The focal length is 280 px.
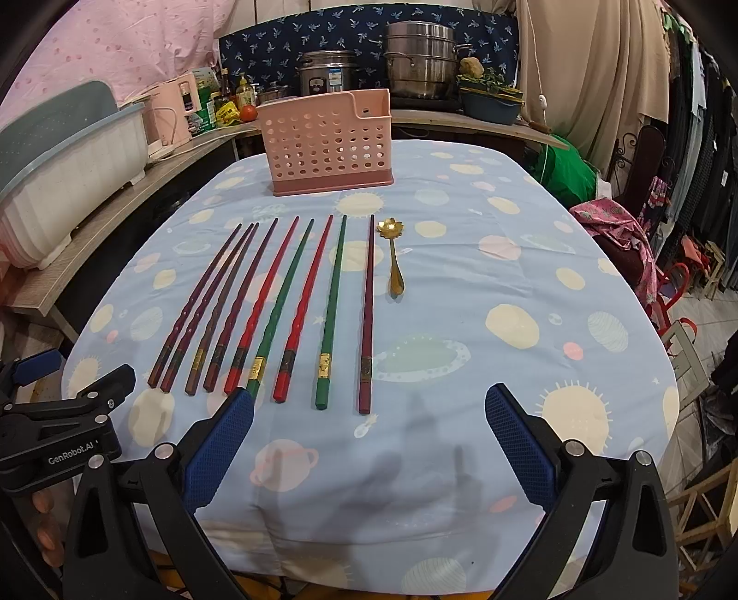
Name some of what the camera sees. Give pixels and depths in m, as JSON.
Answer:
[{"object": "rice cooker", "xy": [328, 76], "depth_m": 0.811}, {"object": "small gold spoon", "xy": [395, 259], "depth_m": 0.275}, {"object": "pink perforated utensil holder", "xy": [328, 143], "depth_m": 0.345}]

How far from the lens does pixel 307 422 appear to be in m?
0.168

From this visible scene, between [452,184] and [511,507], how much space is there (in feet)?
1.349

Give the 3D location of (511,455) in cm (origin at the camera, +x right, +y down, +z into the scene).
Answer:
(5.0, 5.2, 8.3)

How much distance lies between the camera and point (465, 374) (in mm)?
186

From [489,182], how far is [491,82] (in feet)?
1.938

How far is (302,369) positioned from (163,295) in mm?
205

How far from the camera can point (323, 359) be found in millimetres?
195

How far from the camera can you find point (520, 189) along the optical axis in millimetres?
399

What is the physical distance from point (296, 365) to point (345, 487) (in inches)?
3.67

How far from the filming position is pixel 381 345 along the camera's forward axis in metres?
0.208

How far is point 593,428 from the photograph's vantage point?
0.143 m

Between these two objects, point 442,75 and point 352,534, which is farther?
point 442,75

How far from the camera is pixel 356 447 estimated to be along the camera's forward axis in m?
0.156

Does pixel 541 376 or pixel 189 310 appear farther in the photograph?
pixel 189 310

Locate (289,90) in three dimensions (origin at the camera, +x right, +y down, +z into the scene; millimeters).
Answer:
(-376, -1017, 995)

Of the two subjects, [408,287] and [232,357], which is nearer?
[232,357]

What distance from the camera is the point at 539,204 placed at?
0.362 meters
